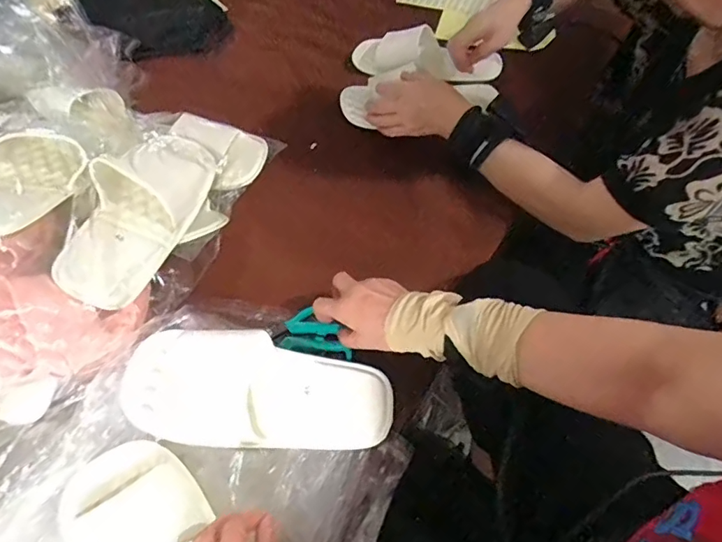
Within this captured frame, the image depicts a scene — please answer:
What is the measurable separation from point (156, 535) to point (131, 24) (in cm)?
87.3

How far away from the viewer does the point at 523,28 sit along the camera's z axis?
0.788 m

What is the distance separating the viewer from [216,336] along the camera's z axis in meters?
0.519

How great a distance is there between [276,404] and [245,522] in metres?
0.134

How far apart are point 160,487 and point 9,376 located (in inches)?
6.75

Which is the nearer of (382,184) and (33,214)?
(33,214)

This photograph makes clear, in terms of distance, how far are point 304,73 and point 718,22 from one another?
593 mm

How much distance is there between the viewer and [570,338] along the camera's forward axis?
1.324ft

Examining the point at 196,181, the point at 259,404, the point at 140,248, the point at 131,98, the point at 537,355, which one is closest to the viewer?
the point at 537,355

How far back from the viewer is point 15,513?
0.456 m

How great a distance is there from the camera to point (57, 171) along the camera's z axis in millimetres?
590

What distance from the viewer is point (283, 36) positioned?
0.927 m

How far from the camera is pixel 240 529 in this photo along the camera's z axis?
380mm

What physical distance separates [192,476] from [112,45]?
0.687m

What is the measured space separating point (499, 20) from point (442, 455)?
0.693 meters

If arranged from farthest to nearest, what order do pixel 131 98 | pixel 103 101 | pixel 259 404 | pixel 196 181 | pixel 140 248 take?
pixel 131 98, pixel 103 101, pixel 196 181, pixel 140 248, pixel 259 404

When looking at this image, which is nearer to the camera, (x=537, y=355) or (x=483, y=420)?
(x=537, y=355)

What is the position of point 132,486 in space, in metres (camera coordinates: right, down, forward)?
(-0.214, 0.202, 0.464)

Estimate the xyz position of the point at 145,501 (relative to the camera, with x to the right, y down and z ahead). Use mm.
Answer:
(-200, 215, 461)

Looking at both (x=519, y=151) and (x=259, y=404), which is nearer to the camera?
(x=259, y=404)

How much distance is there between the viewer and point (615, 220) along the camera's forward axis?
1.996 ft

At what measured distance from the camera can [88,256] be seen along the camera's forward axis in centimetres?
52.5

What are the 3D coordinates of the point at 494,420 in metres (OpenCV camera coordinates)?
(0.189, 0.210, 0.699)
